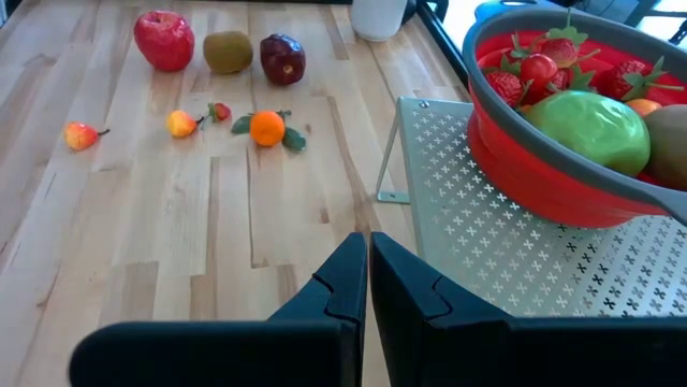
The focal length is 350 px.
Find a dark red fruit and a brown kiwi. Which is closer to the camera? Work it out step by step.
Dark red fruit: at (505, 82), depth ≈ 24.8 cm
Brown kiwi: at (228, 48), depth ≈ 48.7 cm
Comparison: 24.8 < 48.7
Closer to the camera: dark red fruit
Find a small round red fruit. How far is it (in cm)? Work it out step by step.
Position in the image: (538, 68)
Edges: (522, 61), (549, 81)
Size in the image = √((549 − 522)² + (81 − 61)²) = 34 px
Physical size ≈ 2.4 cm
Depth = focal length × physical size ÷ size in the image = 350 × 2.4 ÷ 34 = 24.7 cm
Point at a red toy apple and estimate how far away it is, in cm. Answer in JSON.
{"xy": [163, 33], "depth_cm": 47.5}
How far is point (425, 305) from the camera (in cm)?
6.2
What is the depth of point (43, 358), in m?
0.279
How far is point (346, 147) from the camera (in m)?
0.463
